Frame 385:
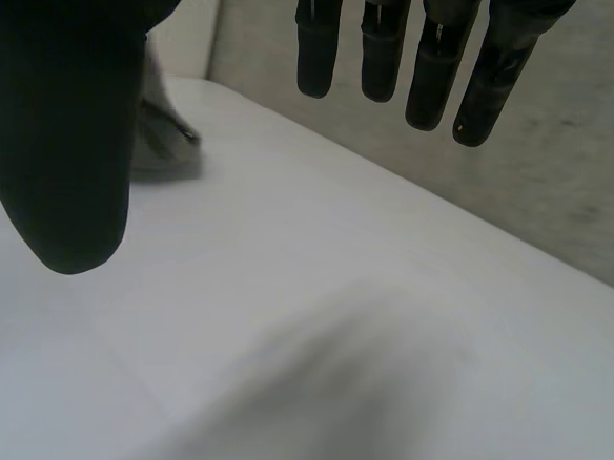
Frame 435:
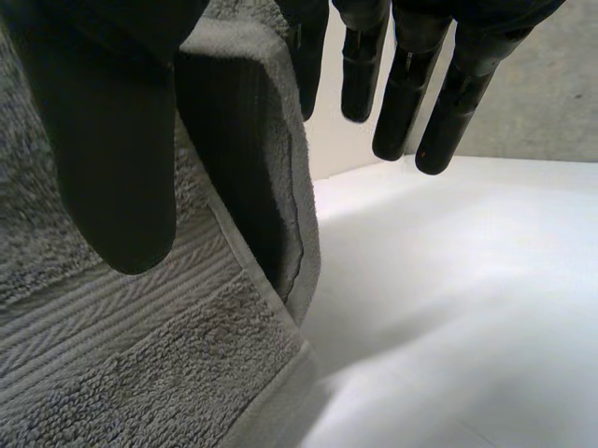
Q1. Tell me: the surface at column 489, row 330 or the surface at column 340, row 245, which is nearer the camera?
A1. The surface at column 489, row 330

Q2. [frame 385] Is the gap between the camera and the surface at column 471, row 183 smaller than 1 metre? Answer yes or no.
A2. Yes

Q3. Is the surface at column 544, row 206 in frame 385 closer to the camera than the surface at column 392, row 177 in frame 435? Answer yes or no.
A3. Yes

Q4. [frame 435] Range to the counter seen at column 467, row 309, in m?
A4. Roughly 0.274 metres

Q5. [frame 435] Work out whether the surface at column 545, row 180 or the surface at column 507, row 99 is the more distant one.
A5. The surface at column 507, row 99

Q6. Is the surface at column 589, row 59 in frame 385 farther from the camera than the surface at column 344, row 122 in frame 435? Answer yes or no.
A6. No

